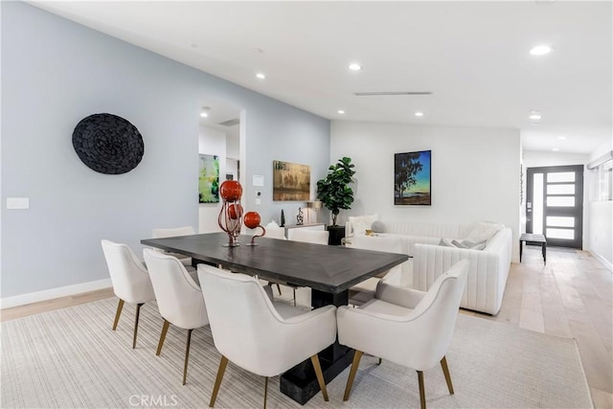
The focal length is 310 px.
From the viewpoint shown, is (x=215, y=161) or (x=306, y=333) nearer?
(x=306, y=333)

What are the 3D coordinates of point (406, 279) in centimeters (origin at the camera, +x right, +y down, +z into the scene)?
(132, 99, 406)

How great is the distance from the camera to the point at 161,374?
2.04 meters

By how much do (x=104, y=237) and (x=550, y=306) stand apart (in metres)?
5.37

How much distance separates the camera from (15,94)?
10.6 ft

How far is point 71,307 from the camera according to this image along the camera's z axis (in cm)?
324

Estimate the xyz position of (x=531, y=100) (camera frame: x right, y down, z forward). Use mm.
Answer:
(2835, -1318, 3875)

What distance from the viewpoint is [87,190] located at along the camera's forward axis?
3.75 meters

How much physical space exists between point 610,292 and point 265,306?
192 inches

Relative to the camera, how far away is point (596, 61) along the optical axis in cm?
268

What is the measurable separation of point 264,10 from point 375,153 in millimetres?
4810

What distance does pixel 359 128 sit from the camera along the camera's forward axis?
7301 millimetres

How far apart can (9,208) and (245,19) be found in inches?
124

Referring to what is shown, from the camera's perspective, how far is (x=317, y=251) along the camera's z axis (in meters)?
2.57

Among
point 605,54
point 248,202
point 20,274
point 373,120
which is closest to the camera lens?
point 605,54

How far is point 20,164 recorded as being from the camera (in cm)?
328

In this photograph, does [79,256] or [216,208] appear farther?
[216,208]

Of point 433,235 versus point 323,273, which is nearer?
point 323,273

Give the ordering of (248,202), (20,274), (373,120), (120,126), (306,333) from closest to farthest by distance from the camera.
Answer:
(306,333)
(20,274)
(120,126)
(248,202)
(373,120)

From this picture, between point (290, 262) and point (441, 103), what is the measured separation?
154 inches

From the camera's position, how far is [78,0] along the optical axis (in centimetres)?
310

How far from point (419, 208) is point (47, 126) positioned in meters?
6.31

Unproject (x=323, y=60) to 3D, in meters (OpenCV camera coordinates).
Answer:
(0.20, -1.75, 3.73)
